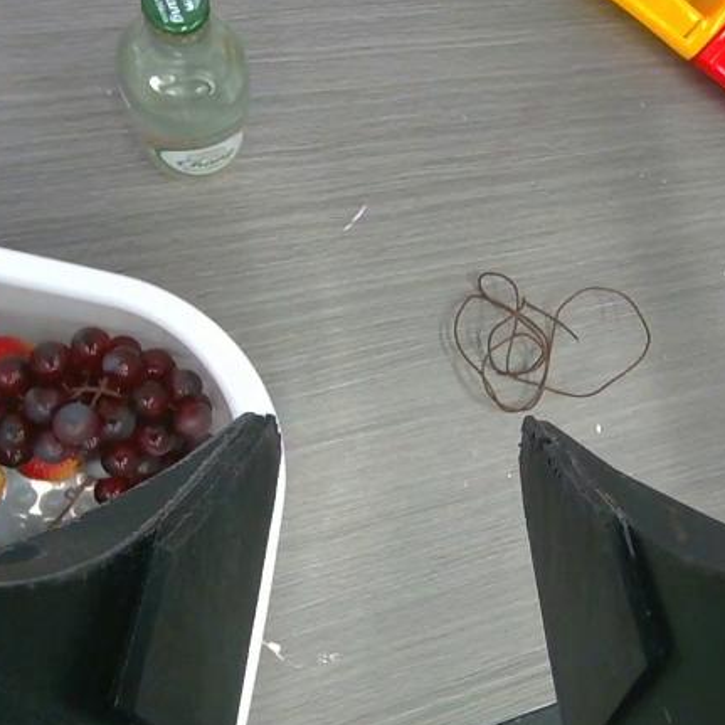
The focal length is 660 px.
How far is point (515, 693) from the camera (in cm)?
47.5
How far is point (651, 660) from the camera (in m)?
0.07
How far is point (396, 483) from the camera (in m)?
0.46
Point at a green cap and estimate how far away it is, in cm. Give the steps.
Location: (175, 4)
Endpoints: (142, 3), (209, 3)
Span in pixels = 209 - 142 = 67 px
True span ≈ 2.7 cm
Depth = focal length · true span / span in pixels = 660 · 2.7 / 67 = 26.6 cm
